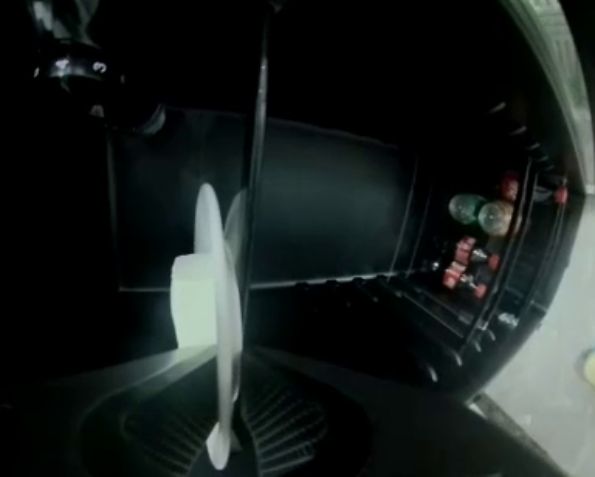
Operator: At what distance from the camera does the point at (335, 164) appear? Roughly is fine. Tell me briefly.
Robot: 36 centimetres, roughly.
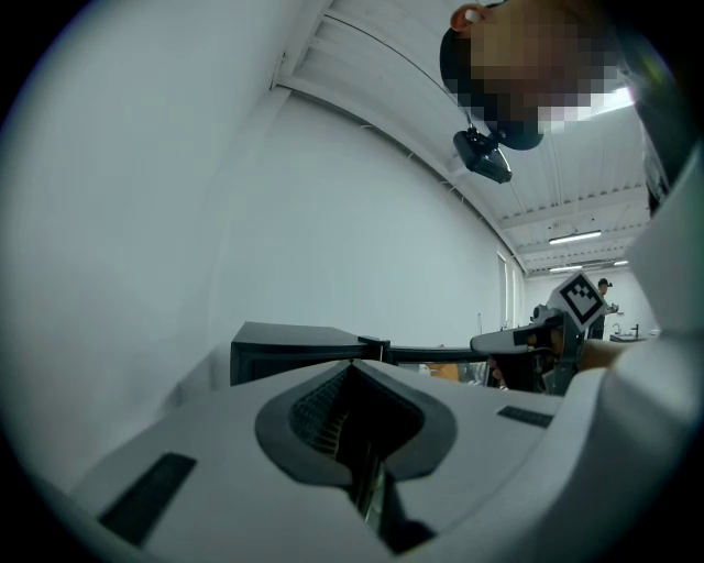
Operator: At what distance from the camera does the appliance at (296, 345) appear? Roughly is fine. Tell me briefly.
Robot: 33 centimetres, roughly.
